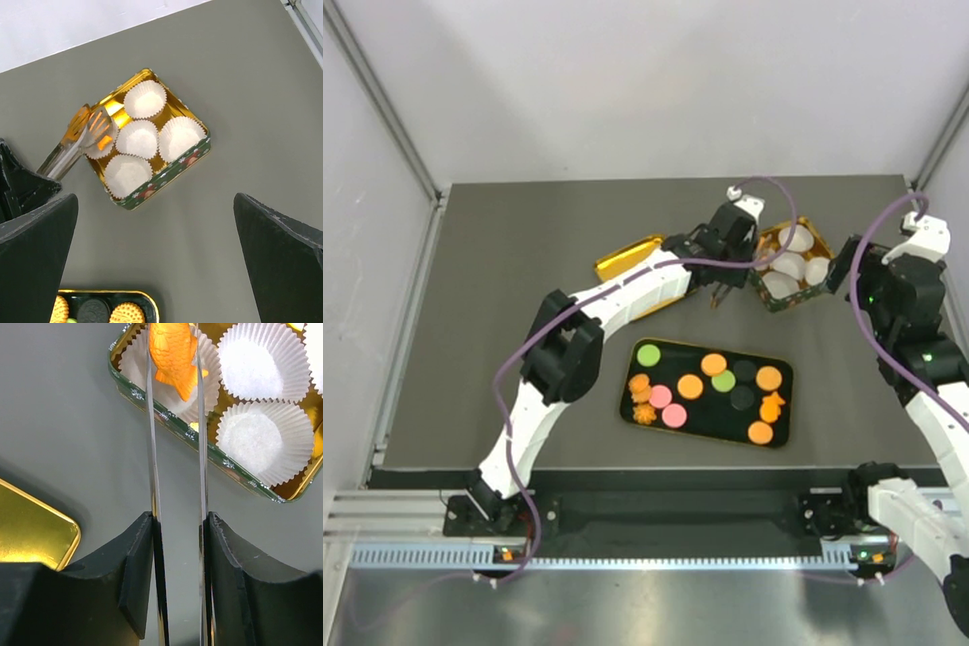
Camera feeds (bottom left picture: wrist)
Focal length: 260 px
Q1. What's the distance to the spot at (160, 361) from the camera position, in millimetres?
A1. Close to 149 mm.

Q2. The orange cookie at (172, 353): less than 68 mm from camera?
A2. No

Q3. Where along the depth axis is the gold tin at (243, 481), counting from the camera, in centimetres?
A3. 20.7 cm or so.

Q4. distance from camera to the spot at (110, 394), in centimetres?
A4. 22.2 cm, roughly.

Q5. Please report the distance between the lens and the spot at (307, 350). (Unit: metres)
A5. 0.196 m or so.

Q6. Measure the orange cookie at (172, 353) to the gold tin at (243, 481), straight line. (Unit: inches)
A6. Close to 4.3 in.

